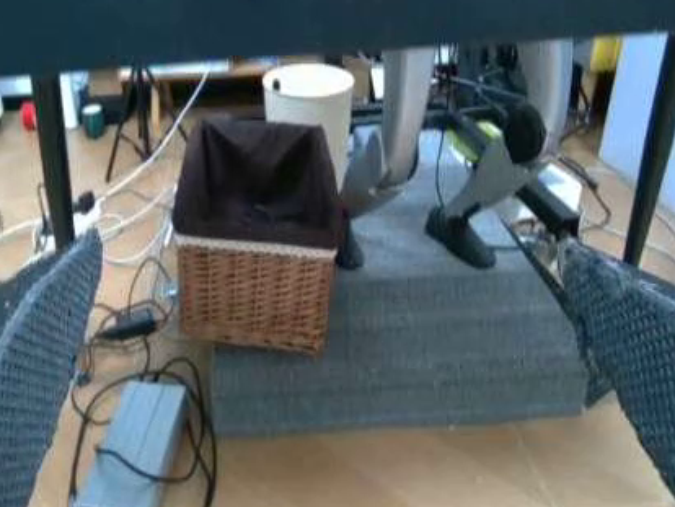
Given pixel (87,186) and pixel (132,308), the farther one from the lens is pixel (87,186).
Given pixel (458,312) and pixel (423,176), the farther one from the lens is pixel (423,176).
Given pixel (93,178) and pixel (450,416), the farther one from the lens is pixel (93,178).
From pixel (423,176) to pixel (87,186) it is 1.2 metres.
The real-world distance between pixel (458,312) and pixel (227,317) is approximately 0.5 metres.
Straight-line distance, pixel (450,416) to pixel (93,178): 1.5 metres.
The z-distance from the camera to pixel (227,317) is 1.0 metres.
